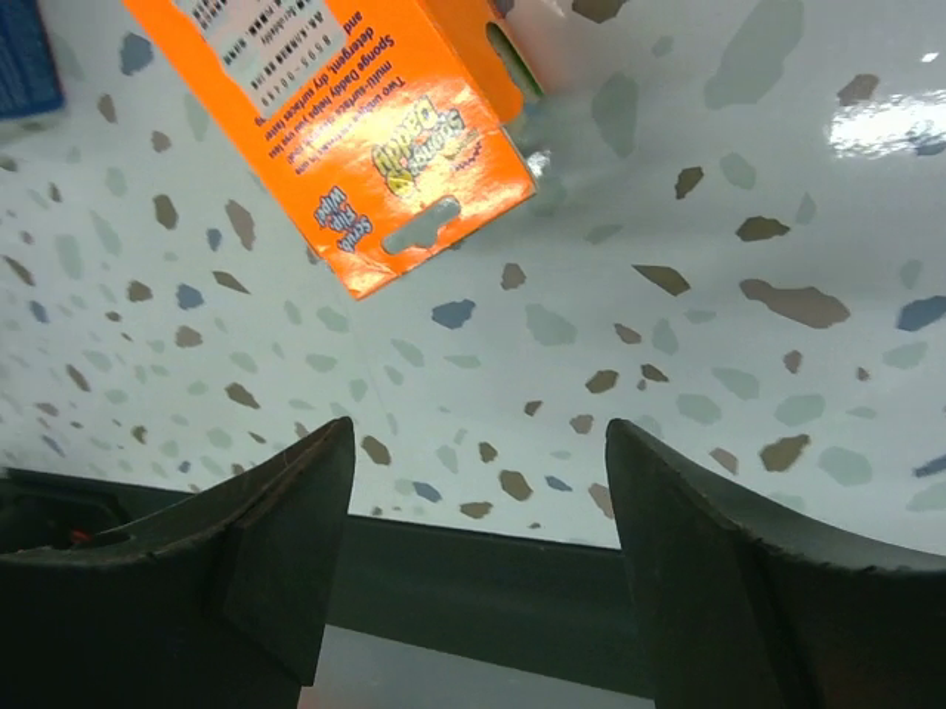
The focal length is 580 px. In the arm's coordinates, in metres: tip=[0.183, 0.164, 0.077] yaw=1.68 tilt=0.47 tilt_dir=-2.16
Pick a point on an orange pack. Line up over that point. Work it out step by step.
Orange pack: pixel (340, 133)
Where the gripper would land: (554, 310)
Gap right in the image ≈ -0.045 m
Gap up in the image ≈ 0.066 m
Image right, in the arm's axes = (cos(yaw), sin(yaw)) = (cos(1.68), sin(1.68)) = (-0.109, 0.994)
Image up, in the arm's axes = (-sin(yaw), cos(yaw)) = (-0.994, -0.109)
Move = gap right × image right + gap up × image up = -0.045 × (-0.109, 0.994) + 0.066 × (-0.994, -0.109) = (-0.061, -0.052) m
Target = tip + move = (0.183, 0.164) + (-0.061, -0.052) = (0.122, 0.112) m
Length of the move = √((-0.061)² + (-0.052)²) = 0.080 m
Already lined up (within 0.02 m)? 0.080 ≥ 0.02, so no
